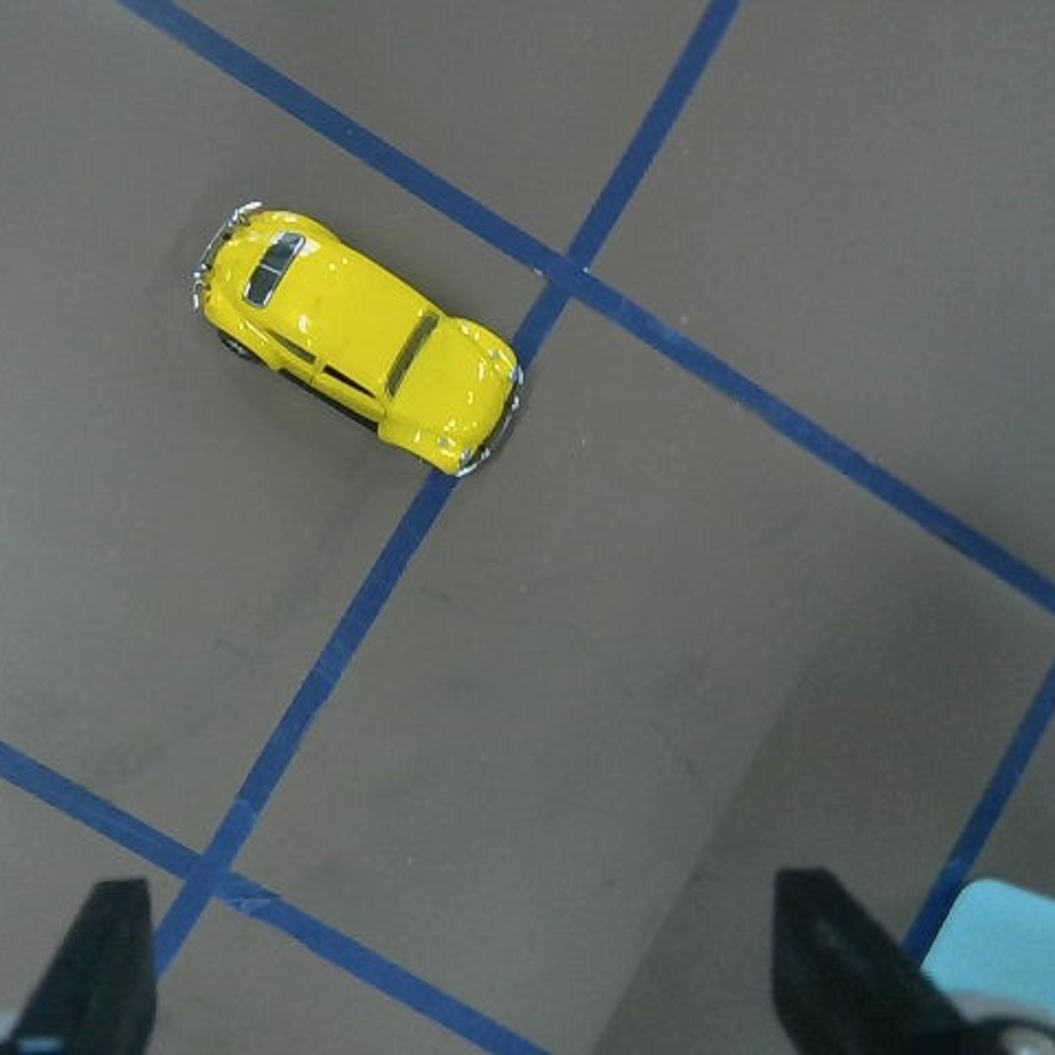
- Is the breadth of the yellow beetle car @ (295, 302) smaller than 1 in?
a: Yes
b: No
- b: No
- From end to end, how long is the yellow beetle car @ (295, 302)?
a: 2.2 in
b: 9.6 in
c: 20.0 in
d: 4.6 in
- d: 4.6 in
- Camera-to-yellow beetle car @ (295, 302) range?
a: 5.9 in
b: 2.9 in
c: 12.3 in
- c: 12.3 in
